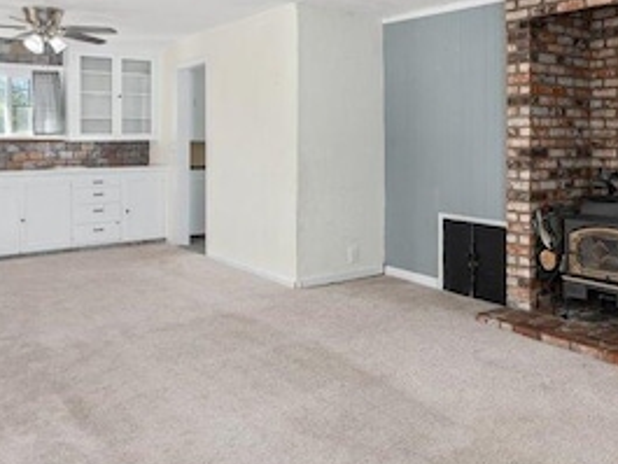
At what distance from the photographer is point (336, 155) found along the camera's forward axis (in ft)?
19.4

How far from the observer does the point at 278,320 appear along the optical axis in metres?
4.94

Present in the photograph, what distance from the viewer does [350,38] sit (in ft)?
19.2

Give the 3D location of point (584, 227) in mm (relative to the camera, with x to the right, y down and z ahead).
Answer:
(1758, -31, 4218)

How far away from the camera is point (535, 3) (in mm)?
4482

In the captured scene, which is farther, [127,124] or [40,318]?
[127,124]

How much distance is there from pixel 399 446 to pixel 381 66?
155 inches

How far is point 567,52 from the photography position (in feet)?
15.7

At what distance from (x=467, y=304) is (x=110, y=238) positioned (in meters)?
4.66

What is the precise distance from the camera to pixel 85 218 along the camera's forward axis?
26.7ft

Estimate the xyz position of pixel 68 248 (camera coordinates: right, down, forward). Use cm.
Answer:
(-258, 13, 809)

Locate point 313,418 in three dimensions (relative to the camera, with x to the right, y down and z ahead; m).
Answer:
(0.04, 0.84, 3.30)

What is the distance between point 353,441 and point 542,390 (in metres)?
1.08

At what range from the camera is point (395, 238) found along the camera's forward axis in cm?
614

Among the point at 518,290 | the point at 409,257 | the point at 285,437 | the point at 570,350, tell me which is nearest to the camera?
the point at 285,437

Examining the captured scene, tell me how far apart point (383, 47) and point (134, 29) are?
257cm

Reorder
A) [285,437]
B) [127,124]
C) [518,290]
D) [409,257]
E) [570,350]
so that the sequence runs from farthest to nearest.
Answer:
[127,124] → [409,257] → [518,290] → [570,350] → [285,437]

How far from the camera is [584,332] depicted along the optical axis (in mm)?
4137

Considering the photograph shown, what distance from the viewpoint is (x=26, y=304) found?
18.6 feet

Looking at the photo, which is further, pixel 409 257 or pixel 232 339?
pixel 409 257

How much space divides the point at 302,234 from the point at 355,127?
106 cm

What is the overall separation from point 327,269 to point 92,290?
76.3 inches

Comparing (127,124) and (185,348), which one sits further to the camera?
(127,124)
